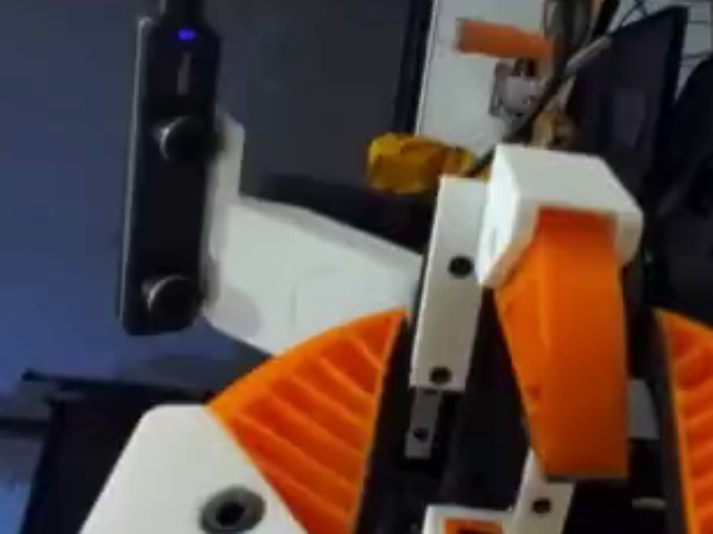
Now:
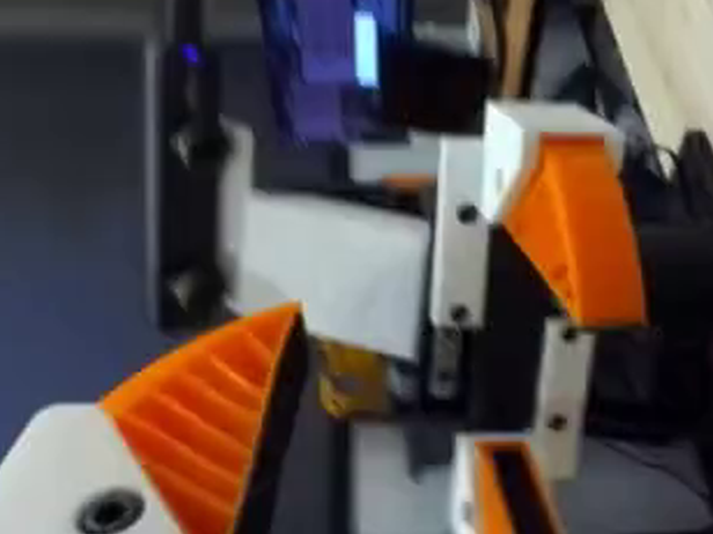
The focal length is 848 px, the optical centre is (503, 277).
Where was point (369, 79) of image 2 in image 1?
out of view
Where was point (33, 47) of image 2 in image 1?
out of view
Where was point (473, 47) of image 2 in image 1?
out of view
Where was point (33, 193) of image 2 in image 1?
out of view
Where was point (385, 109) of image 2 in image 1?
out of view
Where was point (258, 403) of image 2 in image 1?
on the gripper
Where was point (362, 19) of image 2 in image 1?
out of view
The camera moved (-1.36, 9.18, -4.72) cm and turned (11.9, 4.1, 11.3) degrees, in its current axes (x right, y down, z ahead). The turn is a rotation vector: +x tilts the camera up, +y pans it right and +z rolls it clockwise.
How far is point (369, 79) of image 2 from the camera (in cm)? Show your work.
In image 1: out of view, so can't triangulate
Depth by eye ≈ 154.3 cm
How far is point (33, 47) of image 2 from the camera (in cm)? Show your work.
In image 1: out of view, so can't triangulate
Depth by eye ≈ 203.0 cm
